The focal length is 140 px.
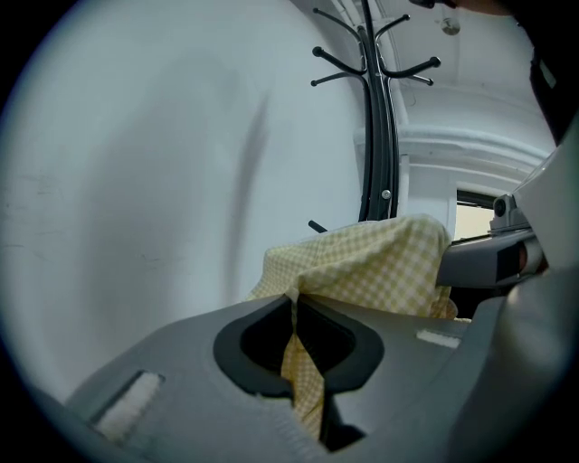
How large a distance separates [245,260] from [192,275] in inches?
7.18

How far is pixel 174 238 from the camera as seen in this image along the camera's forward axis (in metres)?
0.280

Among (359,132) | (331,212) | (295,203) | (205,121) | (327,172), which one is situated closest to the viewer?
(205,121)

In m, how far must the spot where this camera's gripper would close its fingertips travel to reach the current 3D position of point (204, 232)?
0.341

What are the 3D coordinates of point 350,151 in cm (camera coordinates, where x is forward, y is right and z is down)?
(112.9, 56.4, -72.7)

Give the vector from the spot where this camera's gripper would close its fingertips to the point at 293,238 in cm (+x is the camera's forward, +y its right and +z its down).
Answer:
(54.9, 0.6, -0.5)

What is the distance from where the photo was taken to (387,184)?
0.154 m

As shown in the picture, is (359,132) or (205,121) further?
(359,132)

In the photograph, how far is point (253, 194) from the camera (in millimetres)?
448

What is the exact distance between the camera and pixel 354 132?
114.4cm

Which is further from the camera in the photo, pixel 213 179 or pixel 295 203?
pixel 295 203

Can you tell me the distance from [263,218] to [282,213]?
102 mm

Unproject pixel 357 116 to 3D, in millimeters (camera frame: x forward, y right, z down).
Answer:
(1245, 791, -1327)

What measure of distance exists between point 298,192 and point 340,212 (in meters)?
0.611

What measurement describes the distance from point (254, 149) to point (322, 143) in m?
0.507

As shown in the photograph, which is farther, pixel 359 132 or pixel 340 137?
pixel 359 132

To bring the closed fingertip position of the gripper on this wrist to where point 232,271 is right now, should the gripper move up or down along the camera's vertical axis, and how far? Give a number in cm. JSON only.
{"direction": "down", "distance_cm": 9.3}

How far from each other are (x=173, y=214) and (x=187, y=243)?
8.4 cm

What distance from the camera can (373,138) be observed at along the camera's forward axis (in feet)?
0.541

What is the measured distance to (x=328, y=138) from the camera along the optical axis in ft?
2.557

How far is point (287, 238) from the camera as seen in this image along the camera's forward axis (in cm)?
62.2

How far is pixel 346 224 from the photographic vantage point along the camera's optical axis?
1.298m

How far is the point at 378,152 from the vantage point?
0.522ft

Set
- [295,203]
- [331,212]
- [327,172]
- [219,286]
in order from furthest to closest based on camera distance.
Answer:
[331,212]
[327,172]
[295,203]
[219,286]

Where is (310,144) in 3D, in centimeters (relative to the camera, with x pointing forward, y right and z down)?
(64.4, 10.5, -44.0)

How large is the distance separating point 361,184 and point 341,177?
724mm

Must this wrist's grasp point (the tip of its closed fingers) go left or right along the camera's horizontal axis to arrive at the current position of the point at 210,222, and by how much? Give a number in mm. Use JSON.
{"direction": "left", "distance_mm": 233}
